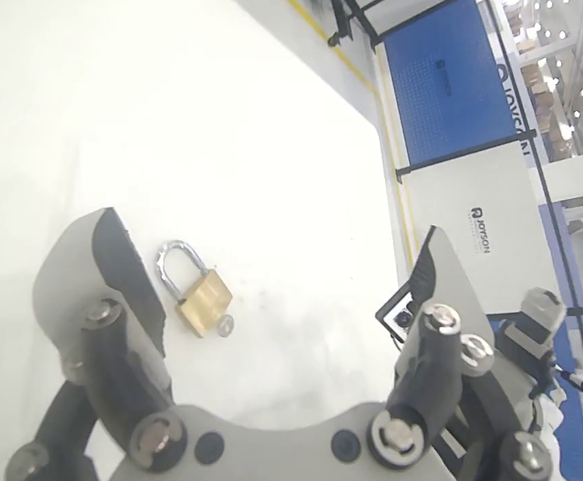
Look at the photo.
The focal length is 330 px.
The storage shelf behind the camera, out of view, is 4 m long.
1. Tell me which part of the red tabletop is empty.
The tabletop is white, not red, and most of its upper part is empty.
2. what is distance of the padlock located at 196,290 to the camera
10.3 inches
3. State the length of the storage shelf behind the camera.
4 m
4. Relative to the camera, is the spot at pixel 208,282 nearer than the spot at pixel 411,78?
yes
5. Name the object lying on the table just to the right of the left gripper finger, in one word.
Padlock
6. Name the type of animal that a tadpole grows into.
A frog or toad
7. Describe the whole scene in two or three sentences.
A two-fingered gripper is open above a white tabletop, with a brass-coloured item with a metal shackle lying near its left finger. Beyond the table's edge there are blue and white panels with printed lettering, and yellow lines on the floor. Part of other robotic equipment is visible at the lower right.
